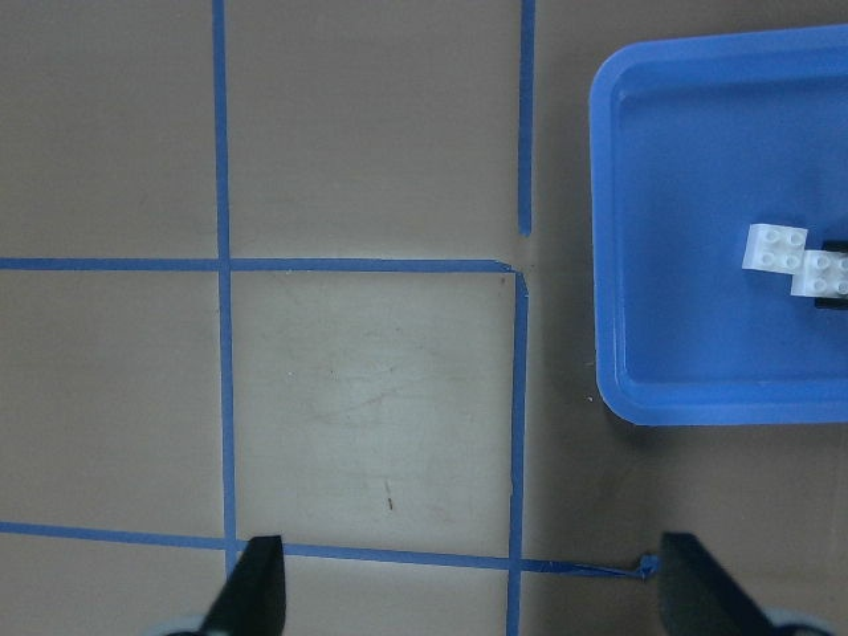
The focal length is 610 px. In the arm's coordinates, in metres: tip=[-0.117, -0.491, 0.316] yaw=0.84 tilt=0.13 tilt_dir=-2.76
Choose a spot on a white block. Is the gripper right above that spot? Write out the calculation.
White block: at (775, 245)
Spot straight below the gripper: (496, 370)
Gap right in the picture: about 0.195 m
Gap up in the picture: about 0.089 m
Picture right, in the arm's axes = (cos(yaw), sin(yaw)) = (cos(0.84), sin(0.84)) = (0.667, 0.745)
Picture up, in the arm's axes = (-sin(yaw), cos(yaw)) = (-0.745, 0.667)
Move = gap right * picture right + gap up * picture up = 0.195 * (0.667, 0.745) + 0.089 * (-0.745, 0.667) = (0.064, 0.205) m
Goal = tip + move = (-0.117, -0.491) + (0.064, 0.205) = (-0.053, -0.286) m
Distance to move = sqrt(0.064^2 + 0.205^2) = 0.215 m
Lined up (within 0.02 m)? 0.215 >= 0.02, so no
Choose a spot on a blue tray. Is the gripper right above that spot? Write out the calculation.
Blue tray: at (720, 133)
Spot straight below the gripper: (496, 370)
Gap right in the picture: about 0.164 m
Gap up in the picture: about 0.171 m
Picture right, in the arm's axes = (cos(yaw), sin(yaw)) = (cos(0.84), sin(0.84)) = (0.667, 0.745)
Picture up, in the arm's axes = (-sin(yaw), cos(yaw)) = (-0.745, 0.667)
Move = gap right * picture right + gap up * picture up = 0.164 * (0.667, 0.745) + 0.171 * (-0.745, 0.667) = (-0.018, 0.236) m
Goal = tip + move = (-0.117, -0.491) + (-0.018, 0.236) = (-0.135, -0.255) m
Distance to move = sqrt((-0.018)^2 + 0.236^2) = 0.237 m
Lined up (within 0.02 m)? 0.237 >= 0.02, so no
